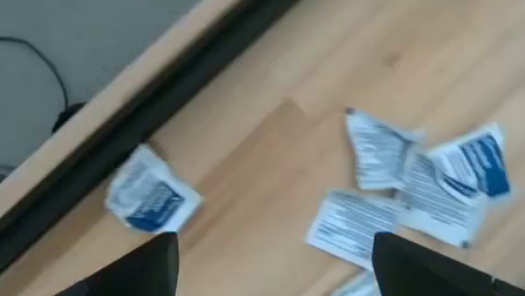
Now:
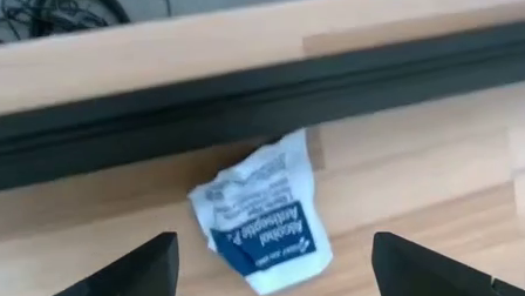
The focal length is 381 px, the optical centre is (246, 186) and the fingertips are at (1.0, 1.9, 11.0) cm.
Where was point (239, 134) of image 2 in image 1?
[114, 164]
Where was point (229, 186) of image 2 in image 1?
[119, 192]
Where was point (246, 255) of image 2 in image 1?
[149, 221]
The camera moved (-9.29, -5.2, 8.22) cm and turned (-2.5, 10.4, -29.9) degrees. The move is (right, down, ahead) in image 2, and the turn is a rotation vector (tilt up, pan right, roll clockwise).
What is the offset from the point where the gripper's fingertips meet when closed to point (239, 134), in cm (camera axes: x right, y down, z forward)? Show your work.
Same point in image 1: (114, 164)
Lens distortion: small
Without the rotation = (114, 164) rotated by (2.5, -10.4, 29.9) degrees = (69, 58)
Shift in x = 69 - 239 = -170 px
Pixels from centre = 69 - 246 = -177 px
Depth = (focal length * move right - pixels from centre * move ahead) / shift = (381 * (-9.29) - (-177) * 8.22) / (-170) = (-3539.49 - (-1454.94)) / (-170) = -2084.55 / (-170) = 12.3 cm
Right of the camera = (x - centre x) * depth / focal length = (239 - 246) * 12.3 / 381 = -0.2 cm
Down from the camera = (y - centre y) * depth / focal length = (134 - 186) * 12.3 / 381 = -1.7 cm
Offset = (right, down, depth) - fingertips = (-0.2, -1.7, 12.3) - (1.0, 1.9, 11.0) = (-1.2, -3.6, 1.3) cm
Is that point where the fingertips would close? no
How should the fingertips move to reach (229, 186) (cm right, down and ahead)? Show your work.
Same point in image 1: (119, 192)
Lens distortion: small
Without the rotation = (119, 192) rotated by (2.5, -10.4, 29.9) degrees = (59, 88)
Shift in x = 59 - 229 = -170 px
Pixels from centre = 59 - 246 = -187 px
Depth = (focal length * move right - pixels from centre * move ahead) / shift = (381 * (-9.29) - (-187) * 8.22) / (-170) = (-3539.49 - (-1537.14)) / (-170) = -2002.35 / (-170) = 11.8 cm
Right of the camera = (x - centre x) * depth / focal length = (229 - 246) * 11.8 / 381 = -0.5 cm
Down from the camera = (y - centre y) * depth / focal length = (186 - 186) * 11.8 / 381 = 0.0 cm
Offset = (right, down, depth) - fingertips = (-0.5, 0.0, 11.8) - (1.0, 1.9, 11.0) = (-1.5, -1.9, 0.8) cm
Is that point where the fingertips would close? maybe
